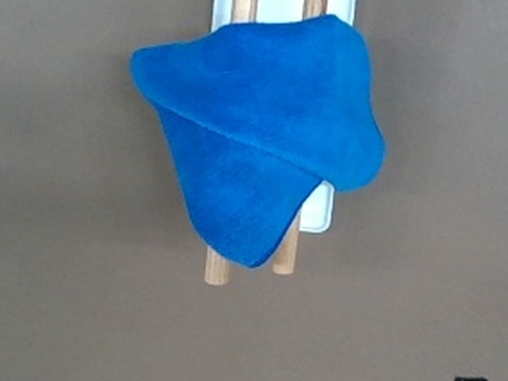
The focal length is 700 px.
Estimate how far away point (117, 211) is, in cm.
55.6
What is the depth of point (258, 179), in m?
0.415
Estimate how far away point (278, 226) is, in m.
0.428
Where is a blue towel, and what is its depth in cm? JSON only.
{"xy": [263, 110], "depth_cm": 39.9}
